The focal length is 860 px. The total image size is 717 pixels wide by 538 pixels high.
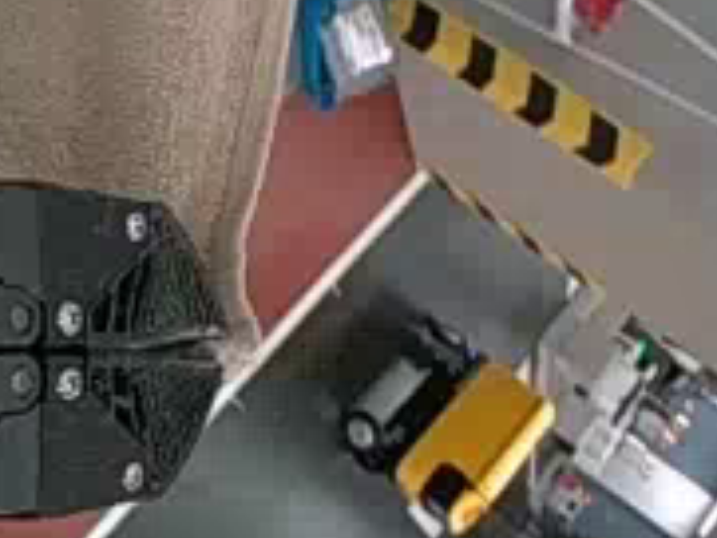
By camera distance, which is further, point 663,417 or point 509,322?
point 663,417

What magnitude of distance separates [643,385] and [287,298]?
25.007ft

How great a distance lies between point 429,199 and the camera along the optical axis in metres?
3.371

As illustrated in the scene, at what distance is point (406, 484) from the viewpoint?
380.7 centimetres

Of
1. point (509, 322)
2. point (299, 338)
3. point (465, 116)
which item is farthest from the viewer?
point (509, 322)

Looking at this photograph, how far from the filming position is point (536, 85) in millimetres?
2132

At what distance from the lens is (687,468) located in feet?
42.441

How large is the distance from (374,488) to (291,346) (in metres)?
2.352

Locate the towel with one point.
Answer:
(29, 33)

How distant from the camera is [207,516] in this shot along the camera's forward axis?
3.488 metres

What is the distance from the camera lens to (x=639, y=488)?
13.203 meters

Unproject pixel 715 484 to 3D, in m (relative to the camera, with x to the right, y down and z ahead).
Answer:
(5.639, 3.417, 12.733)

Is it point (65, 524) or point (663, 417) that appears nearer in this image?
point (65, 524)

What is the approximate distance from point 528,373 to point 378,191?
13.664 ft

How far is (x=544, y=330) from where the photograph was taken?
20.916ft

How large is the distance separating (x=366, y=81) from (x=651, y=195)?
75.0cm

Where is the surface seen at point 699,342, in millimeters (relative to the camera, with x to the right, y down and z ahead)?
(1015, 215, 2439)

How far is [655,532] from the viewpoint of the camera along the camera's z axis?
13014 mm
